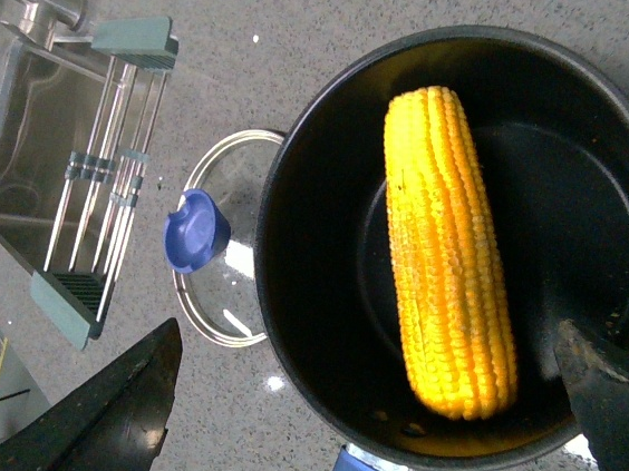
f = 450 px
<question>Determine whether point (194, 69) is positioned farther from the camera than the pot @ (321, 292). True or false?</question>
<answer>true</answer>
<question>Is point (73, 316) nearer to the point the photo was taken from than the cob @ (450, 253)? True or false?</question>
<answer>false</answer>
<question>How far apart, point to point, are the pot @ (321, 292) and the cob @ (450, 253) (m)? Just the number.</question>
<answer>0.083</answer>
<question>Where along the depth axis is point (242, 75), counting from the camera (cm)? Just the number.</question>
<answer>38.3</answer>
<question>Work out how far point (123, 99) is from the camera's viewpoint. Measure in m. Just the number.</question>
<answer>0.542</answer>
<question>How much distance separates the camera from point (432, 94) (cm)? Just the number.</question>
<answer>20.5</answer>
